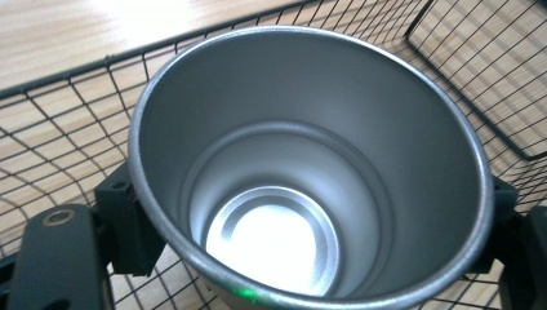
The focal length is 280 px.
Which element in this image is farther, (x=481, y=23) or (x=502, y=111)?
(x=481, y=23)

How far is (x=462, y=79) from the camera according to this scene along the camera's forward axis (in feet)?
0.839

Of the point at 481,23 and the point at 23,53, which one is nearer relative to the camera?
the point at 23,53

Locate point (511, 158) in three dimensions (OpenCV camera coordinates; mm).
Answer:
(193, 2, 225)

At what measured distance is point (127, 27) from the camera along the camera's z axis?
8.63 inches

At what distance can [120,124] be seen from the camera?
0.608 feet

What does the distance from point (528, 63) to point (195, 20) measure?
1.083 feet

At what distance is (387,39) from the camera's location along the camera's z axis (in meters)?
0.263

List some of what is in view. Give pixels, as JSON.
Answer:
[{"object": "cup", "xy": [310, 129]}]

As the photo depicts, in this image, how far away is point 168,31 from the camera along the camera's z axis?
0.225 meters

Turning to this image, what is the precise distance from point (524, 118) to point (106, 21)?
36.4 cm

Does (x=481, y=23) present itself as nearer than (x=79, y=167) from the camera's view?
No

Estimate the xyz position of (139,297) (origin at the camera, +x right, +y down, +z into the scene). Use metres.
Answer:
(-0.069, 0.074, 0.144)

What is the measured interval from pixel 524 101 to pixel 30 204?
39.0cm

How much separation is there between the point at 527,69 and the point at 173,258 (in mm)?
364

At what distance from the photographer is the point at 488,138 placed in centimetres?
22.9

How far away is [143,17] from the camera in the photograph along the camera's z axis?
22.7cm

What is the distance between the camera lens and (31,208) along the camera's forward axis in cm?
15.5
